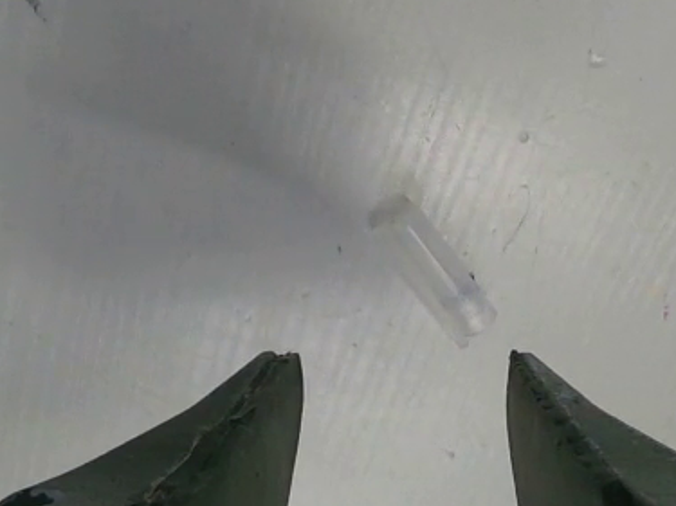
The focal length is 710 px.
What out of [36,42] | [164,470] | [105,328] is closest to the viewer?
[164,470]

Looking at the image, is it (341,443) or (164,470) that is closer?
(164,470)

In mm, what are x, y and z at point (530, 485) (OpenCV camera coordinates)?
(32, 39, 115)

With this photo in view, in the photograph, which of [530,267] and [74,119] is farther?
[530,267]

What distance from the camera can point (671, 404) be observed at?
0.720ft

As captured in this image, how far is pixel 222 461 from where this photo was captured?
91mm

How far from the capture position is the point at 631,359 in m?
0.212

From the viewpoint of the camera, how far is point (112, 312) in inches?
7.31

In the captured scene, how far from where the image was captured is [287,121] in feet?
0.580

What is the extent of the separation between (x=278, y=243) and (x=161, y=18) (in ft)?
0.196

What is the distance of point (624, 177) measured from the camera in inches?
7.62

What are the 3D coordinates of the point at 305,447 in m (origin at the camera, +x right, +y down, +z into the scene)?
(-0.009, 0.057, 0.205)

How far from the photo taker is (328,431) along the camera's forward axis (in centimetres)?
20.5

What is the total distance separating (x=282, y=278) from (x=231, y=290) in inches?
0.53

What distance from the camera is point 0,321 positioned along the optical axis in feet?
0.599

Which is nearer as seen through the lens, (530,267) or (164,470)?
(164,470)

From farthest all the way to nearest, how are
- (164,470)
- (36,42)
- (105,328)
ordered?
(105,328), (36,42), (164,470)

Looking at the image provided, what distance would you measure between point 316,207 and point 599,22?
0.088 meters

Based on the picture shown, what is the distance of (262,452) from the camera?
0.114 meters

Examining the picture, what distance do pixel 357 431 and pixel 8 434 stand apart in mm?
94

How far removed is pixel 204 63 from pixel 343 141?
38 millimetres

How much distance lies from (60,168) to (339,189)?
0.067 meters

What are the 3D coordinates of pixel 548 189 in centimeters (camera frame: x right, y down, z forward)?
(5.8, -1.7, 19.1)
